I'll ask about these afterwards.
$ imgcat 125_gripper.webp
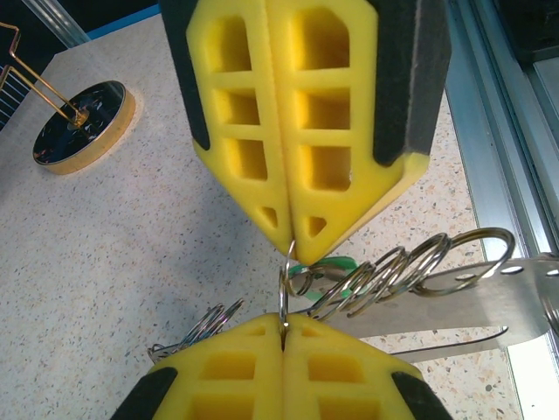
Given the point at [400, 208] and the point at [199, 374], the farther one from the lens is the point at [400, 208].
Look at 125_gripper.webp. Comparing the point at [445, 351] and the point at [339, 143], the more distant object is the point at [445, 351].
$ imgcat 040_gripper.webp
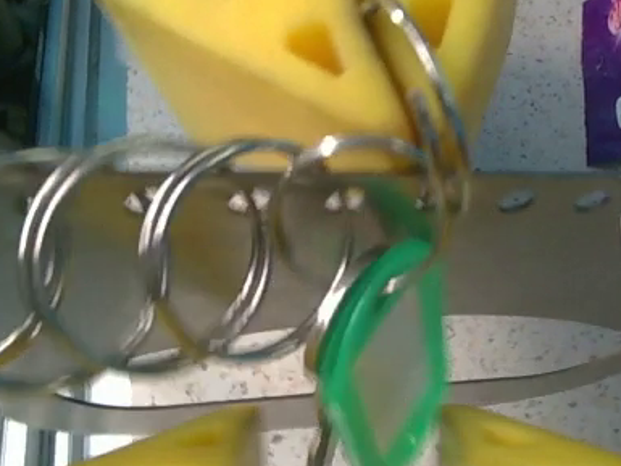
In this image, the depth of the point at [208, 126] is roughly 8.1 centimetres.
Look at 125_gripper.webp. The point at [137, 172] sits 38.3 centimetres from the camera.
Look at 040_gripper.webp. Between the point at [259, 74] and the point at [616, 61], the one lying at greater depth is the point at [616, 61].
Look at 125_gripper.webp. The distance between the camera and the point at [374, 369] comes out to 6.4 centimetres.
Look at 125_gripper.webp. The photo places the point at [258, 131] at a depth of 7.1 centimetres.
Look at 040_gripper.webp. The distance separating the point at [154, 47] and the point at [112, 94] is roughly 35.0 centimetres.
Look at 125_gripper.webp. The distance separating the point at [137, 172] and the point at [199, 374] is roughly 35.8 centimetres.
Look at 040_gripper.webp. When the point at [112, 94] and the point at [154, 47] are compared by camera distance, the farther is the point at [112, 94].
